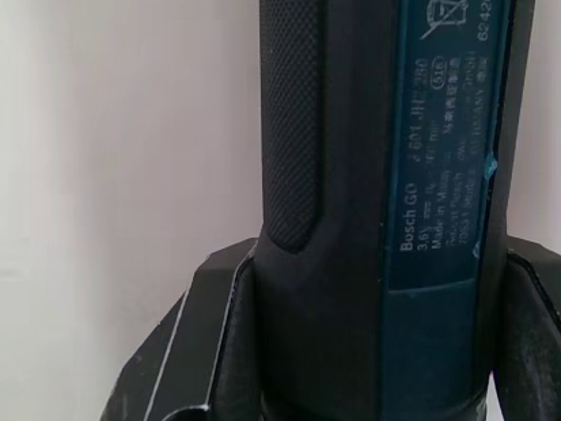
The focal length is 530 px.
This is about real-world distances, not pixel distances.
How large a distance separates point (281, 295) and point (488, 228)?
30mm

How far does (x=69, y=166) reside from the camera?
0.353 feet

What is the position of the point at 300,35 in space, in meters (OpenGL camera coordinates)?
(0.003, 0.021, -0.064)

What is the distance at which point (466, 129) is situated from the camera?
61mm

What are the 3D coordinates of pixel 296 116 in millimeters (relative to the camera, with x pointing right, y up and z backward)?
(2, 12, -67)

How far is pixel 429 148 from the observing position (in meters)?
0.061

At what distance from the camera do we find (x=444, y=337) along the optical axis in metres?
0.069

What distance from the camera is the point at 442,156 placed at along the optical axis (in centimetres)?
6.1

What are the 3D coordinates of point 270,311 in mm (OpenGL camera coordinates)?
(-1, -15, -77)

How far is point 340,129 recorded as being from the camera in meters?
0.063

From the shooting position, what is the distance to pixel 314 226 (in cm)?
6.8

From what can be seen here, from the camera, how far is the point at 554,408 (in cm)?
6.1

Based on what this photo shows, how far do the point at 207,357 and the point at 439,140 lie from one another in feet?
0.123

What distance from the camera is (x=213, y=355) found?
0.064m

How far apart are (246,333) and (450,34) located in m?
0.046

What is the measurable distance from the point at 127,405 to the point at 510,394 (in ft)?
0.173

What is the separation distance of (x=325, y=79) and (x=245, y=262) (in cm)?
3.1
